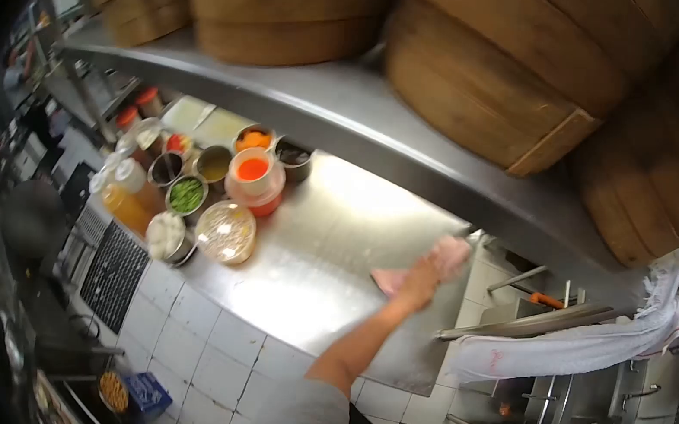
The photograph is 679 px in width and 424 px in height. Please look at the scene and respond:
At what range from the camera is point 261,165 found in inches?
22.45

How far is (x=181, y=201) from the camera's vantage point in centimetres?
58.1

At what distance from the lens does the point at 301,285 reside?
2.027 ft

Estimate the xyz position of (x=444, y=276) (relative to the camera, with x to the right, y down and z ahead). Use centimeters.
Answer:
(27.8, 17.2, 65.3)

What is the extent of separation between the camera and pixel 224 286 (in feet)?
1.966

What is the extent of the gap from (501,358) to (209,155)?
2.525 feet

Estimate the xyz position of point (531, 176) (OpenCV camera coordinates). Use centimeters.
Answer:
(16.8, -3.3, 18.8)

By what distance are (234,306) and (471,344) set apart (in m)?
0.521

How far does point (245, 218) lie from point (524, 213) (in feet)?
1.851

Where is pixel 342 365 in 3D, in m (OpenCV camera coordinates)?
(-0.002, 0.250, 0.382)

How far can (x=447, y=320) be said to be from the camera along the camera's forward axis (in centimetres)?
60.2

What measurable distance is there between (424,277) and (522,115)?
1.864 ft

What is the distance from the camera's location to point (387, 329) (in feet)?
1.590

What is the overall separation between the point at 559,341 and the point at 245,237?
23.86 inches

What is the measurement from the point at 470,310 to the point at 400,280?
1130 mm

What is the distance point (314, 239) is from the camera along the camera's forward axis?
2.219ft

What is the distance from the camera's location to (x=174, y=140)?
2.187ft

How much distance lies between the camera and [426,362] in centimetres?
56.2
